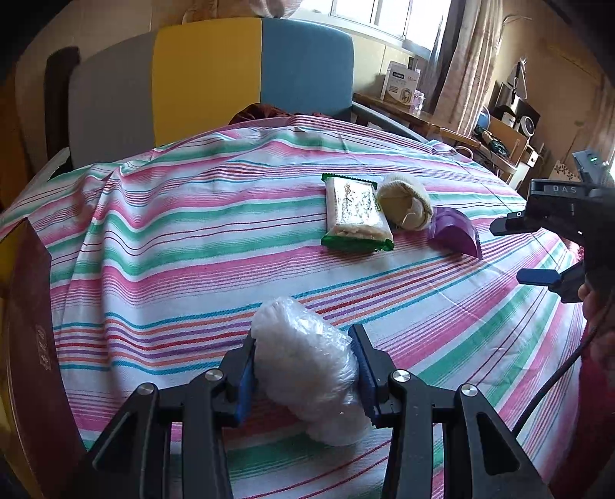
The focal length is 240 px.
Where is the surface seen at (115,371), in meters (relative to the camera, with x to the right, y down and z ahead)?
(-0.099, 0.053, 0.084)

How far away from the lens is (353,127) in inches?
14.97

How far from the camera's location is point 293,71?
618mm

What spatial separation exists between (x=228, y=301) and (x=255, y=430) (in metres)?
0.08

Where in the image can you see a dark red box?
(30, 326)

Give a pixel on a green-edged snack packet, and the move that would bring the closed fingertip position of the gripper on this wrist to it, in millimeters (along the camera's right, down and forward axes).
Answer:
[354, 214], offset (40, -79, 57)

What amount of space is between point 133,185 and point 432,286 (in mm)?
333

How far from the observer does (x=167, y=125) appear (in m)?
0.58

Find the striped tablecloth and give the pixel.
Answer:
(184, 238)

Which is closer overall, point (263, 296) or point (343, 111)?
point (263, 296)

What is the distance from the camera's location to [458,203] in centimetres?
29.4

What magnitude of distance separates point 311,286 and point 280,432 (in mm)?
93

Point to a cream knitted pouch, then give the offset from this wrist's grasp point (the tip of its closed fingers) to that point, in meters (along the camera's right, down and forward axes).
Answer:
[404, 203], offset (0.090, -0.094, 0.066)

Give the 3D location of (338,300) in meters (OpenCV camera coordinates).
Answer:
(0.021, 0.021, 0.151)

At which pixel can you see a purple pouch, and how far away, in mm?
(454, 232), 203 mm

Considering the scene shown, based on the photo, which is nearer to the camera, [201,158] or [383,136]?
[201,158]

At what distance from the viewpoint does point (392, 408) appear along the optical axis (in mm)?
63

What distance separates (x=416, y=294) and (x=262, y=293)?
113 mm

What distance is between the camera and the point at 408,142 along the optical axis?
1.478 ft

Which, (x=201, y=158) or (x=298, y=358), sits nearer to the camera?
(x=298, y=358)

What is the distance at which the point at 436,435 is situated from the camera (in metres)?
0.10

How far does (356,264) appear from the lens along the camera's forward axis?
17.7cm
